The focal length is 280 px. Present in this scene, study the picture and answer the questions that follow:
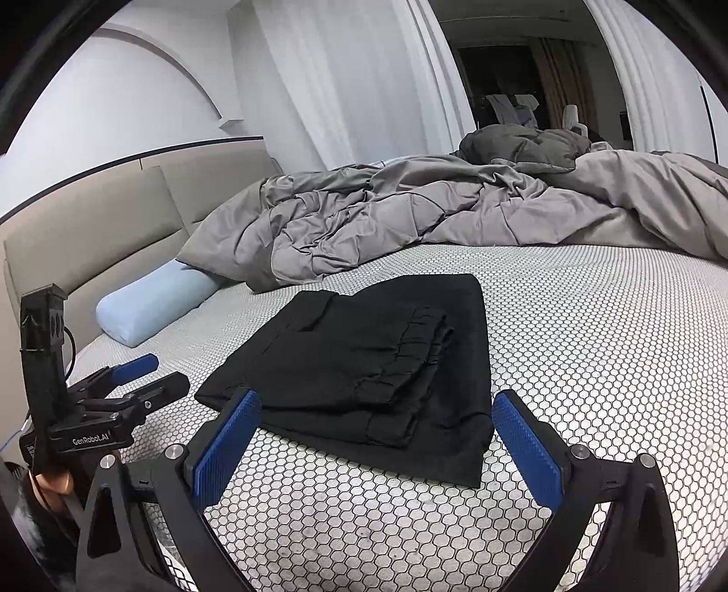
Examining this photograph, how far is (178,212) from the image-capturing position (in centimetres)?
127.2

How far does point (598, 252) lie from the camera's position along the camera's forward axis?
407 mm

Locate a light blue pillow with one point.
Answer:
(155, 301)

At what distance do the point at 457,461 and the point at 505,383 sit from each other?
0.317 feet

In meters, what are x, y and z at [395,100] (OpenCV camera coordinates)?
(0.173, -1.428, 1.535)

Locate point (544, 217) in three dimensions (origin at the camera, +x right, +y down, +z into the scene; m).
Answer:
(0.401, -0.209, 0.529)

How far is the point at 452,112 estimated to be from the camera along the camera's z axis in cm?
148.7

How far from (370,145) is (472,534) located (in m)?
2.102

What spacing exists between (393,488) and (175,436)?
0.286 m

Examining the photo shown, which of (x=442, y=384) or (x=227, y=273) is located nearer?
(x=442, y=384)

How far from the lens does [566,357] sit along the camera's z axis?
223 mm

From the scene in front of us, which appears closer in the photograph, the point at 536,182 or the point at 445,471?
the point at 445,471

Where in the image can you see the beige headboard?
(91, 228)

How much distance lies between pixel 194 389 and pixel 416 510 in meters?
0.377

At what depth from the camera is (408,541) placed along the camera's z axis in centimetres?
12.5

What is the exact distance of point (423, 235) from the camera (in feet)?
2.430

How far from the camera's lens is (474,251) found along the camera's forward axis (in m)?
0.582

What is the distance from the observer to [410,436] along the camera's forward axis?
0.190 metres
